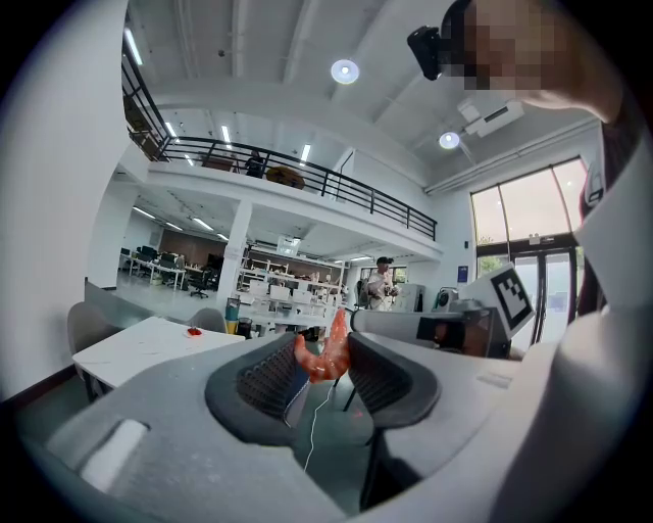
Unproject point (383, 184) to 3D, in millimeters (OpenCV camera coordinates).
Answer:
(1718, -2171, 4047)

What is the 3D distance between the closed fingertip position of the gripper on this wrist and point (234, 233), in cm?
281.4

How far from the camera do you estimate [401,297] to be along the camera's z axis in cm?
447.9

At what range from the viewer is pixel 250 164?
2.838 metres

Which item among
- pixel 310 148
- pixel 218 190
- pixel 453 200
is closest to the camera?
pixel 218 190

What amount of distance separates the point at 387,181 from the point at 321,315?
418.0 centimetres

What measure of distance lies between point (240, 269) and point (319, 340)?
204.8 centimetres

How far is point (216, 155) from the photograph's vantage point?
253.0cm

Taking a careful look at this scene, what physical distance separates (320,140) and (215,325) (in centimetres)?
592.9

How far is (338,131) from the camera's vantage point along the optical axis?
11.416 ft

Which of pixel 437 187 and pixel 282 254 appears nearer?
pixel 282 254

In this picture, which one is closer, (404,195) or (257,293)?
(257,293)

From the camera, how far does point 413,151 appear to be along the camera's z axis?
4.142m

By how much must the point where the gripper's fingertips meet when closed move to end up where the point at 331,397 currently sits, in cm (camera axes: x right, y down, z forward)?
(7.2, 146.8, 124.1)

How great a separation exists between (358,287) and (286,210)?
1859 mm

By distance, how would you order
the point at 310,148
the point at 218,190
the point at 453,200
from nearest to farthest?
the point at 218,190
the point at 453,200
the point at 310,148

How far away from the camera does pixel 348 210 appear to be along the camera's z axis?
305.8cm

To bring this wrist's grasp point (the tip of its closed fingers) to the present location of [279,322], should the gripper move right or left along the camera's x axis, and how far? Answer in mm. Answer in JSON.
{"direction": "left", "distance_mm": 824}

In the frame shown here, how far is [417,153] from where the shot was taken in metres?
4.163

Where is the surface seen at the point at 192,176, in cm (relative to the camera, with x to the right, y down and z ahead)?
(-246.9, -156.3, 216.1)

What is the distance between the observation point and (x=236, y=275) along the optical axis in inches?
95.33

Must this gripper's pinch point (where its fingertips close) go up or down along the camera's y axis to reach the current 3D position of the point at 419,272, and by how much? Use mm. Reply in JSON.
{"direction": "down", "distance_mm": 390}

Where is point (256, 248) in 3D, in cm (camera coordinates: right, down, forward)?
(-118.0, -18.5, 257.7)

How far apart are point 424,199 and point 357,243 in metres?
2.892

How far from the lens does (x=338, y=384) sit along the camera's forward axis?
1.620 metres

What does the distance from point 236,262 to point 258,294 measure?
2.229ft

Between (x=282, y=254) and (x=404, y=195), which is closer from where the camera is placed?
(x=282, y=254)
